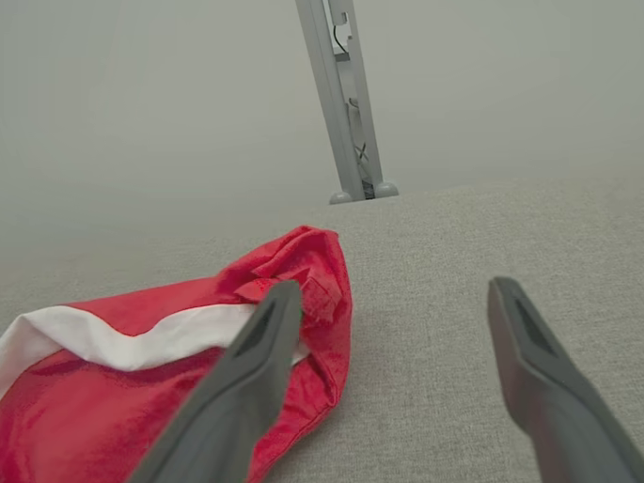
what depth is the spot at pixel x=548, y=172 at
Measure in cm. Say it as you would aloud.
Seventy-two centimetres

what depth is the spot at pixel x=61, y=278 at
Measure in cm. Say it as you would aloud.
Forty-five centimetres

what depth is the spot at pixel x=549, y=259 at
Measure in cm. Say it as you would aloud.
Thirty-one centimetres

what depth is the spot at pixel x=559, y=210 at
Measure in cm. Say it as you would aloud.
Thirty-seven centimetres

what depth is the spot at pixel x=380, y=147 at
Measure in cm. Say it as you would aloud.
Seventy-four centimetres

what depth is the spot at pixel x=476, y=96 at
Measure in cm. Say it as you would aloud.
Sixty-seven centimetres

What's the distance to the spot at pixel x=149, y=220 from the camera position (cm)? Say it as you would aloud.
Eighty-two centimetres

